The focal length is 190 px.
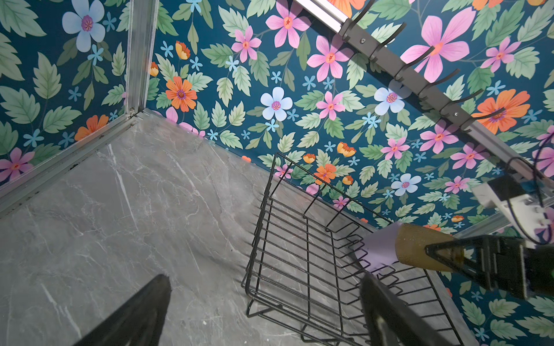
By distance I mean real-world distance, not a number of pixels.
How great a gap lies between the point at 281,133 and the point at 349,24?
28.4 cm

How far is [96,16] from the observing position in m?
0.356

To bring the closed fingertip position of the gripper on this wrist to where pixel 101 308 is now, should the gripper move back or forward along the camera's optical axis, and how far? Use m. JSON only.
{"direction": "forward", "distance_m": 0.154}

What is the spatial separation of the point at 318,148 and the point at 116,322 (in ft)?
1.946

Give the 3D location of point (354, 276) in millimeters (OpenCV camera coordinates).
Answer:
(230, 249, 503)

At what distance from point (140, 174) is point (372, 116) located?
0.591 meters

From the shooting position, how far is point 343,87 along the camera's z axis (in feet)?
1.639

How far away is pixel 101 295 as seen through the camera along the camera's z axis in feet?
0.840

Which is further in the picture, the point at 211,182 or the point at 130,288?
the point at 211,182

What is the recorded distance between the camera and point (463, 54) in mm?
431

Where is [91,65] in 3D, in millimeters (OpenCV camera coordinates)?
(-353, -209, 392)

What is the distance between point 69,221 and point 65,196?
0.155ft

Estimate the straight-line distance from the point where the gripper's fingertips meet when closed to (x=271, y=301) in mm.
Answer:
314

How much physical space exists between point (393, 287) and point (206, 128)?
2.291 feet

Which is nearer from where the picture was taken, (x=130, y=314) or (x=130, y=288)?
(x=130, y=314)

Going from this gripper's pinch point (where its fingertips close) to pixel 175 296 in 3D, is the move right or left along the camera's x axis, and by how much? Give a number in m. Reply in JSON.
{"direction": "left", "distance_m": 0.136}

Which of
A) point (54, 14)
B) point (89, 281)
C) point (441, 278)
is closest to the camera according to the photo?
point (89, 281)

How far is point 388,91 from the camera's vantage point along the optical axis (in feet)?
1.621

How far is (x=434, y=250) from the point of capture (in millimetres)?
314

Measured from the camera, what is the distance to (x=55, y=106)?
355 mm

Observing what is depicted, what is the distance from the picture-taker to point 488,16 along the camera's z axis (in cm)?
39.0

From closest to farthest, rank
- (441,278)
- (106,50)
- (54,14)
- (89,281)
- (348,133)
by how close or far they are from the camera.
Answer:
(89,281), (54,14), (106,50), (348,133), (441,278)

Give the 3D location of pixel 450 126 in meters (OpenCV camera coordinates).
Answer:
(0.505, -0.124, 0.526)

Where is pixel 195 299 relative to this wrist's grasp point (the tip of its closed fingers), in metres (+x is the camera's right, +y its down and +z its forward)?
(-0.109, 0.132, 0.210)

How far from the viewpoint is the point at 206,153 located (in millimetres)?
540

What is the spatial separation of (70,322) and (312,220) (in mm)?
502
